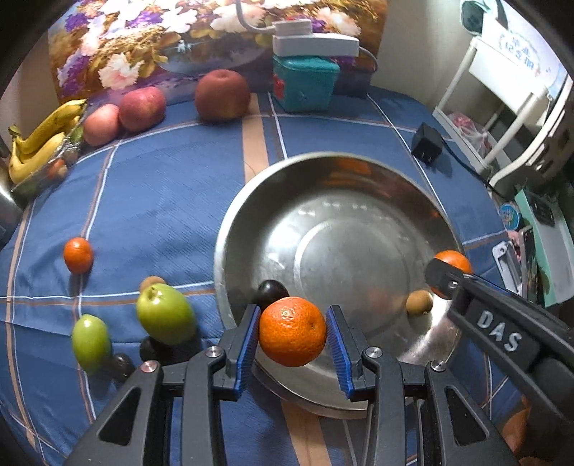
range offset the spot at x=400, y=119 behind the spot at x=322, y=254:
12.3 centimetres
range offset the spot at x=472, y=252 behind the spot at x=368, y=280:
2.9 centimetres
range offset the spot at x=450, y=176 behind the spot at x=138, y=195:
7.9 centimetres
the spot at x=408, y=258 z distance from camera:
20.4 centimetres
